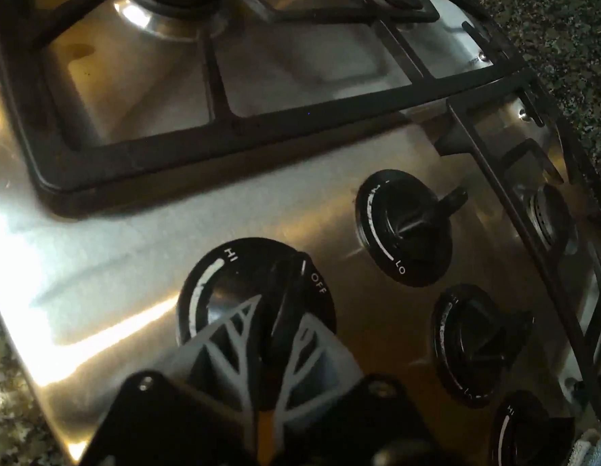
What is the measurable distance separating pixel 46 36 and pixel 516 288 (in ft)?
0.97

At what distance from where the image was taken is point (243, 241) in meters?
0.14

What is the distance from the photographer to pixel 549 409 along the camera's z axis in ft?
0.68

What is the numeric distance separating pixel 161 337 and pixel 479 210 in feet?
0.70

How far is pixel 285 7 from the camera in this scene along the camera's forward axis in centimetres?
19.4

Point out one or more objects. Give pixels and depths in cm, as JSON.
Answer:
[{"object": "black stove knob", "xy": [284, 309], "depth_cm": 11.1}]

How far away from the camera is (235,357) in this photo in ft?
0.30

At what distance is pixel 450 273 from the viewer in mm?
194

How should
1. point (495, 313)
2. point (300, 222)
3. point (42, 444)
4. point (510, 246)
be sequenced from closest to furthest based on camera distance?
1. point (42, 444)
2. point (300, 222)
3. point (495, 313)
4. point (510, 246)

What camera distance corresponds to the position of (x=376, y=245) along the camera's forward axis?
0.17 metres

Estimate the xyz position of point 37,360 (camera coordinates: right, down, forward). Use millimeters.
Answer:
(-87, 44, 93)

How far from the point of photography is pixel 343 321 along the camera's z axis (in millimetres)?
151

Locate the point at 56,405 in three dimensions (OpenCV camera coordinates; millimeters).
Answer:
(-80, 58, 92)

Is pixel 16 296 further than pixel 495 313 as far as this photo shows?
No

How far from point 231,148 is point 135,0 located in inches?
5.51

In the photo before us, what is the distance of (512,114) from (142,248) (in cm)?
34.7

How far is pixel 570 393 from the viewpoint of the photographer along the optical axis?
224 mm

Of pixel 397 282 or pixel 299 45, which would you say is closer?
pixel 397 282
